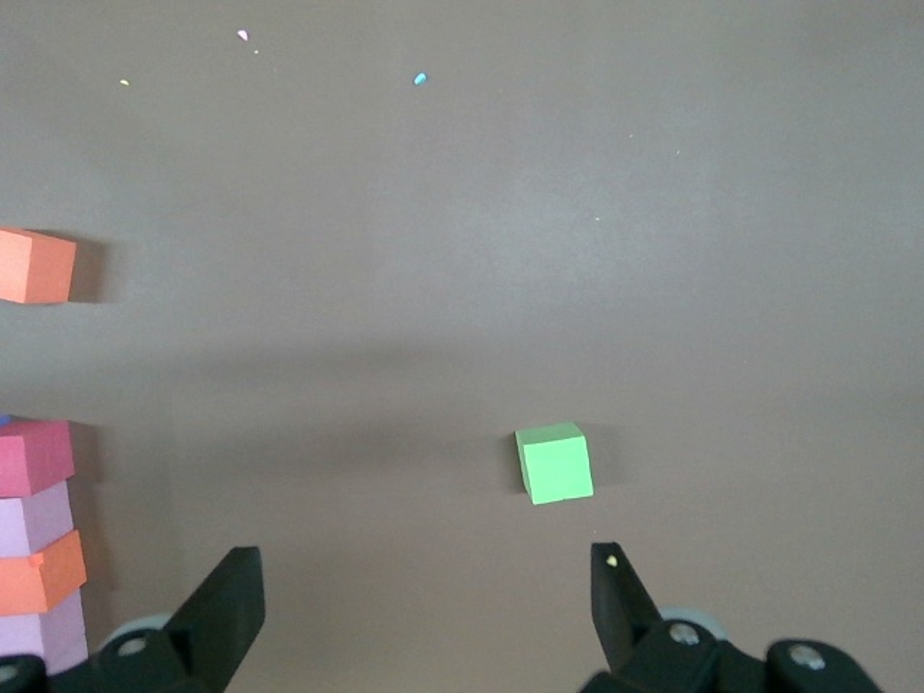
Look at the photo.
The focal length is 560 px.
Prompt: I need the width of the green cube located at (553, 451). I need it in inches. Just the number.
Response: 2.5

